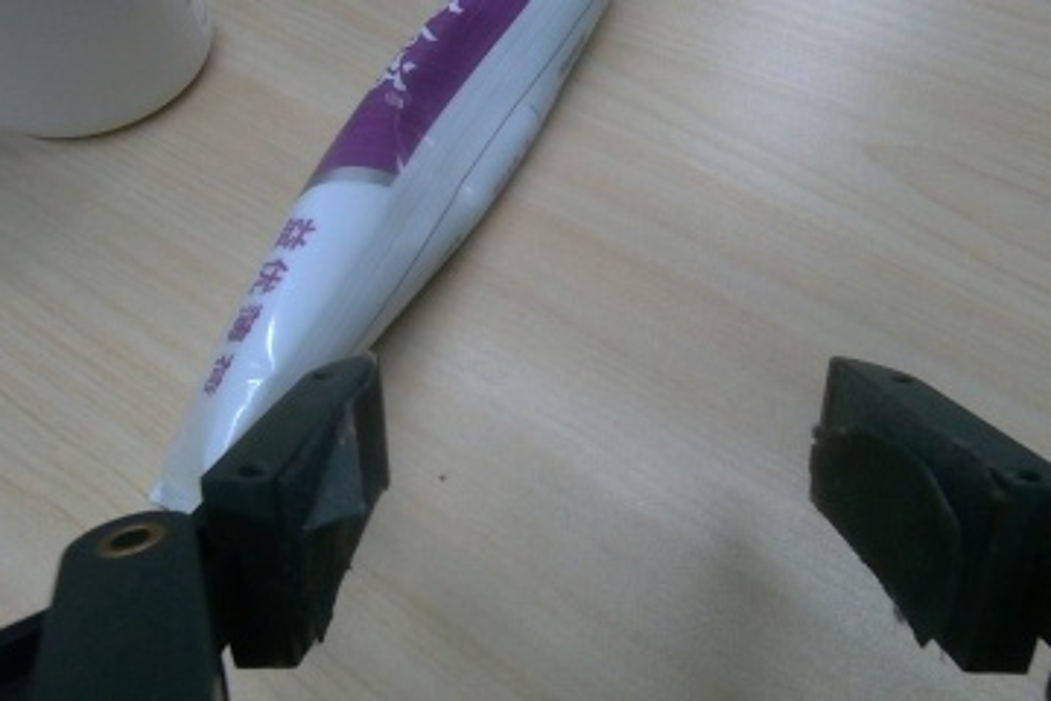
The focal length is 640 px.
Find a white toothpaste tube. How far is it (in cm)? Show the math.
Pixel: (427, 147)
Edge pixels: (302, 197), (424, 282)
Size in the image = √((424 - 302)² + (282 - 197)²) = 149 px
Actual size ≈ 3.0 cm
Distance = focal length × actual size / size in the image = 640 × 3.0 / 149 = 12.9 cm
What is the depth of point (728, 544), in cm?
12.5
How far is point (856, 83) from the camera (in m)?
0.182
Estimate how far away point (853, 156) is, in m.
0.170
